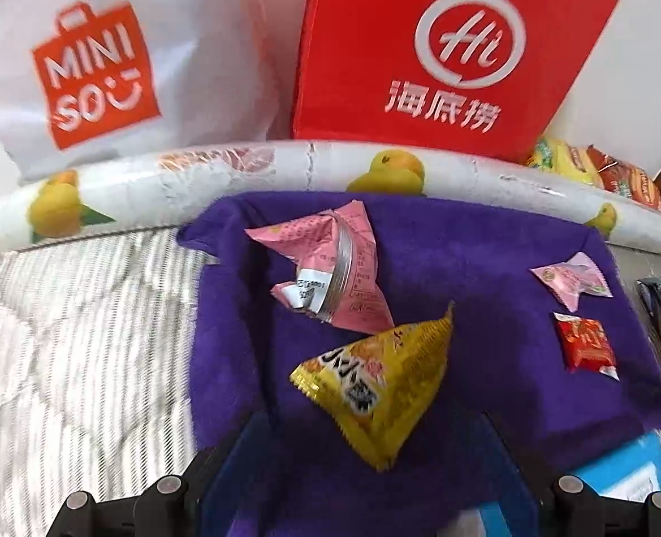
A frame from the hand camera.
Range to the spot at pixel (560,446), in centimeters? About 17.0 cm.
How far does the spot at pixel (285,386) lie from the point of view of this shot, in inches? About 7.1 in.
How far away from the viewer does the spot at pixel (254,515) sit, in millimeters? About 110 mm.
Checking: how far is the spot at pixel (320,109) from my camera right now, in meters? About 0.251 m.
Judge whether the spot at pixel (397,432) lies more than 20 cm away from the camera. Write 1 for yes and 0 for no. 0
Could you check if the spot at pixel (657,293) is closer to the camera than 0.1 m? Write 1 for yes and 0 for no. 0
